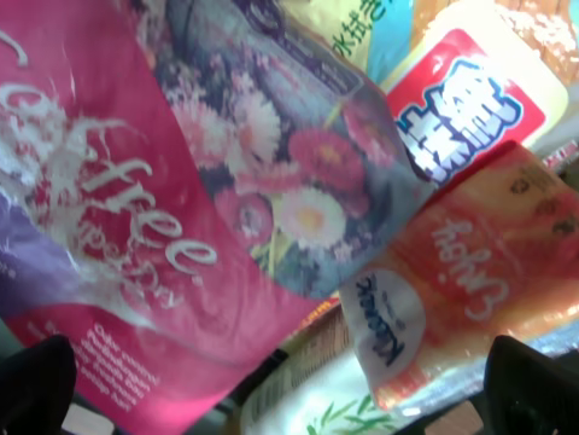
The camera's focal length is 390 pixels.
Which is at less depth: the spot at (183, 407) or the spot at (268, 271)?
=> The spot at (268, 271)
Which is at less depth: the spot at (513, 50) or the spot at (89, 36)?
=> The spot at (89, 36)
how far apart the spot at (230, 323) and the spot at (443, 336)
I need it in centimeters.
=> 5.8 cm
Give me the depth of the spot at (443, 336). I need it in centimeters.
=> 10.7 cm
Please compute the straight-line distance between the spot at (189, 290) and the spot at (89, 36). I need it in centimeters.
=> 5.8 cm
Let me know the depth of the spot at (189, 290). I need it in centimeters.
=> 9.1 cm
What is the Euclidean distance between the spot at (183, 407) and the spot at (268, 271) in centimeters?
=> 5.2 cm
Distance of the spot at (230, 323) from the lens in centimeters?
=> 9.3 cm
